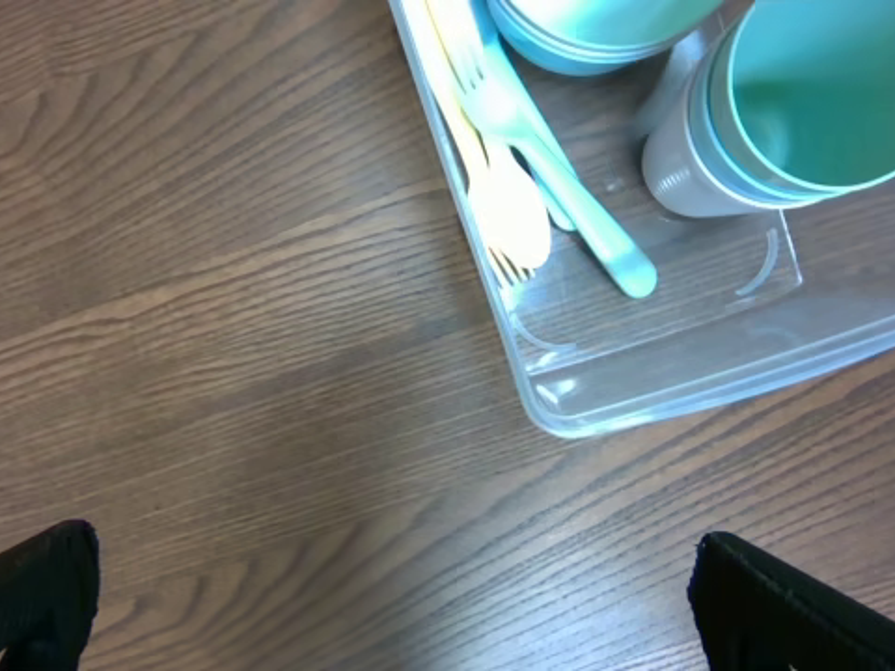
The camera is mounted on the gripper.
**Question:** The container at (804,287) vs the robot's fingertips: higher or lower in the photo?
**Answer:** higher

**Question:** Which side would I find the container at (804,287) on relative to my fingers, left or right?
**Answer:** right

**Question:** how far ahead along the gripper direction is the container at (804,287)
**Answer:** 0.225 meters

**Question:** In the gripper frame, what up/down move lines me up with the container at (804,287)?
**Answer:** down 0.043 meters

